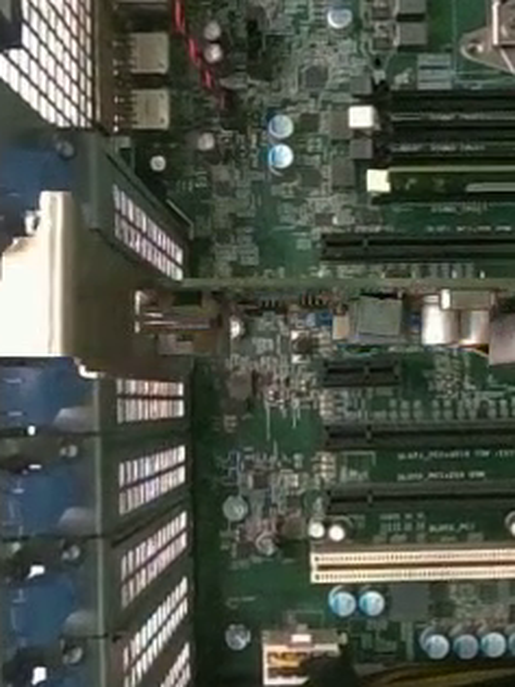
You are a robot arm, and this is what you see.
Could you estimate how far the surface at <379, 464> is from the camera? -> Close to 10.9 in.
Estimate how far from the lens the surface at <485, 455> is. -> Somewhere near 10.8 in.
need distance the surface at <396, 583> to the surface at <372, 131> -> That's roughly 5.7 in.
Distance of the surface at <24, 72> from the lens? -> About 7.5 in.
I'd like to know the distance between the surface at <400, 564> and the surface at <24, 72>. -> approx 6.9 in
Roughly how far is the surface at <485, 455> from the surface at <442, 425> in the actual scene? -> That's roughly 0.7 in.
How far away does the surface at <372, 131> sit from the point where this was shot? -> Around 10.7 in.
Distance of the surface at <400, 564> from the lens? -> Around 10.4 in.
